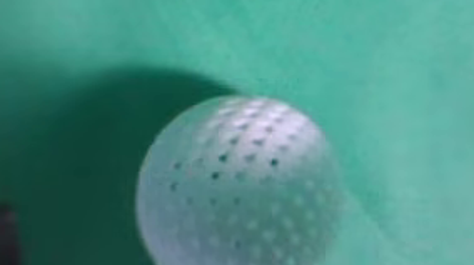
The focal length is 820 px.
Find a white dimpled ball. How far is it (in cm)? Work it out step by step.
Position in the image: (241, 197)
Opposite edges: (137, 199), (341, 199)
Apparent size = 341 - 137 = 204 px
True size ≈ 4.0 cm
Distance = focal length × true size / apparent size = 820 × 4.0 / 204 = 16.1 cm
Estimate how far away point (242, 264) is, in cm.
15.1
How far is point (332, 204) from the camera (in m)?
0.16
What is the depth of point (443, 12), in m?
0.19
